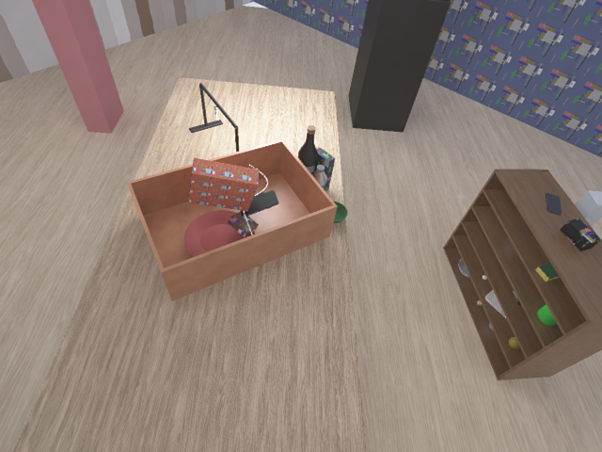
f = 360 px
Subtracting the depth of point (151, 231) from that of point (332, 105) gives 0.63 m.
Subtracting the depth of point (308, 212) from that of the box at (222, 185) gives -0.28 m.
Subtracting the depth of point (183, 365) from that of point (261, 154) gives 0.41 m.
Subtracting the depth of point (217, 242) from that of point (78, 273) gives 0.88 m.
